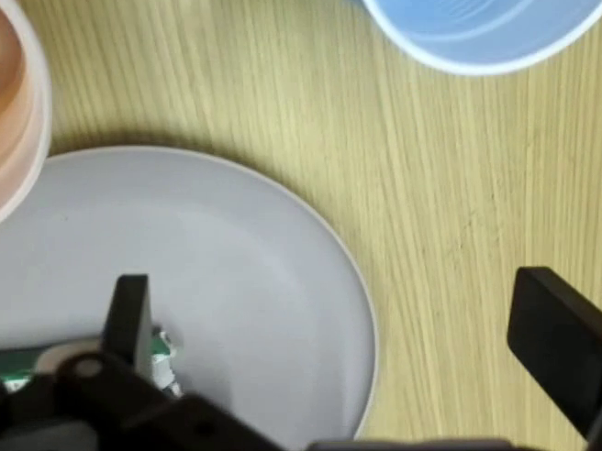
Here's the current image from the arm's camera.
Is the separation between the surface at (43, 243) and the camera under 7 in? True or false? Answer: false
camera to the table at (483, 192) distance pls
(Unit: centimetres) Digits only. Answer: 37.5
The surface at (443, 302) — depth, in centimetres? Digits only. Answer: 39.6
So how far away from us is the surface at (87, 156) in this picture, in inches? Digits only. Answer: 11.6
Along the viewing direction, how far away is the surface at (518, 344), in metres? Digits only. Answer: 0.164
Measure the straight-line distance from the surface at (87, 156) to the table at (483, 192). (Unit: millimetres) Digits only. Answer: 209
